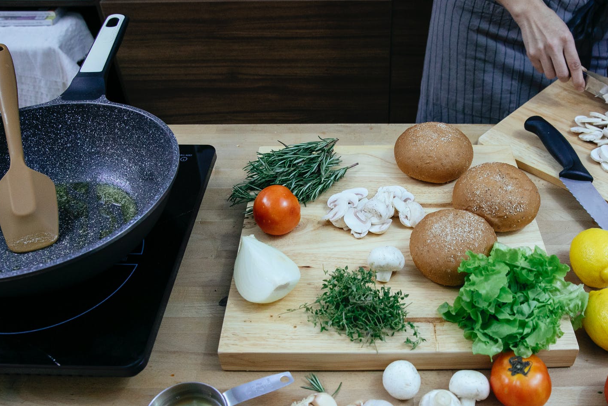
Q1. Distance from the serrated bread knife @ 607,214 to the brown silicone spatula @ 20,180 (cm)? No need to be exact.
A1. 66 cm.

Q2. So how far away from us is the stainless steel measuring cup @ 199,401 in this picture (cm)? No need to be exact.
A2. 59 cm.

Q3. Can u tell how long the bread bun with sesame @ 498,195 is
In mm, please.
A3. 100 mm.

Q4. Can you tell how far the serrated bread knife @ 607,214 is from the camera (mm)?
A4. 777 mm.

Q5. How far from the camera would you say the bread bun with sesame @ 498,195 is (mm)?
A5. 717 mm.

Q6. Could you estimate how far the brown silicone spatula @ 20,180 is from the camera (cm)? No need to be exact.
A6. 64 cm.

